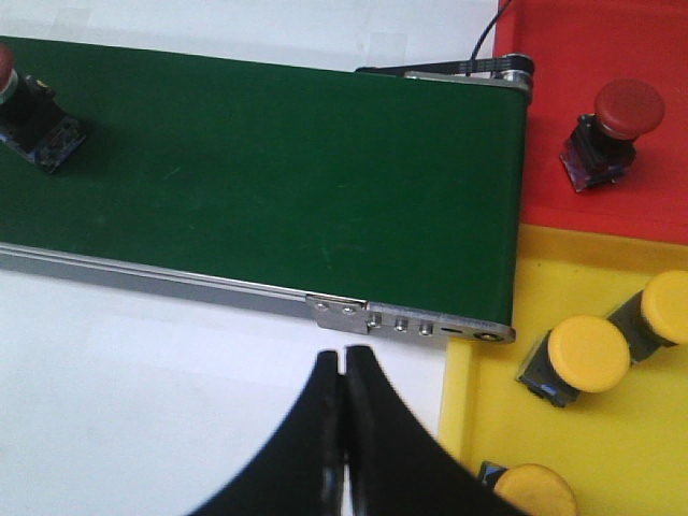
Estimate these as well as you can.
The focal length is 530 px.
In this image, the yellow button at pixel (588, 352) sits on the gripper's right.
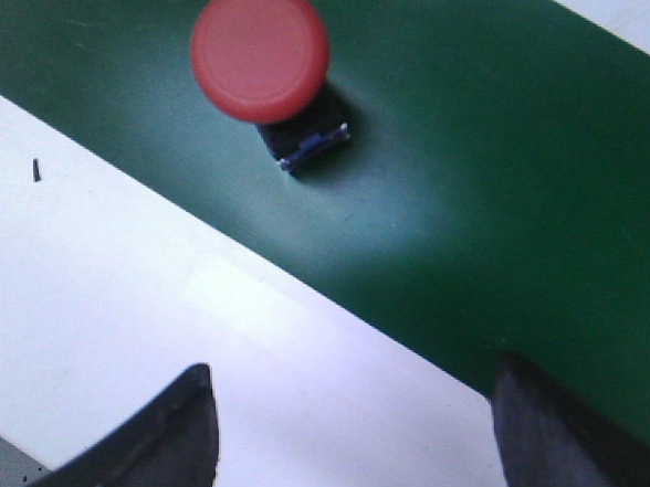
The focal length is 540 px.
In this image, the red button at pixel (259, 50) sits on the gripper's left.
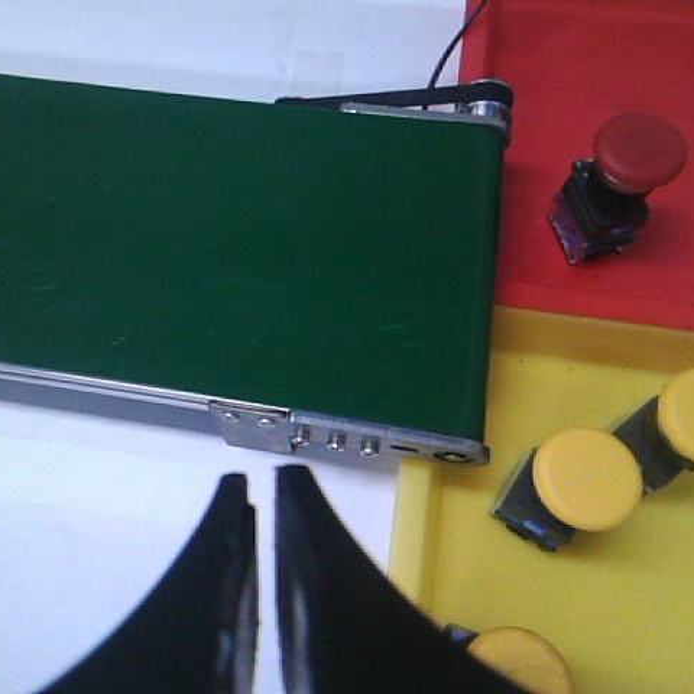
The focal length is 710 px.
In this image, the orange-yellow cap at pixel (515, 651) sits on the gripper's right.
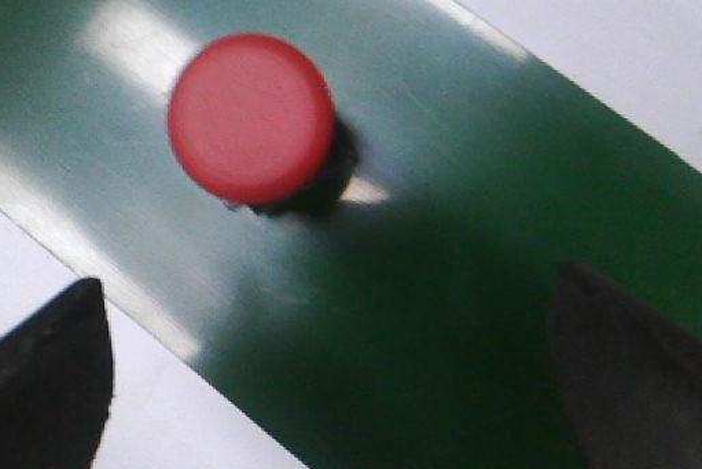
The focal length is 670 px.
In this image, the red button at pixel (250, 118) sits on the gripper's left.
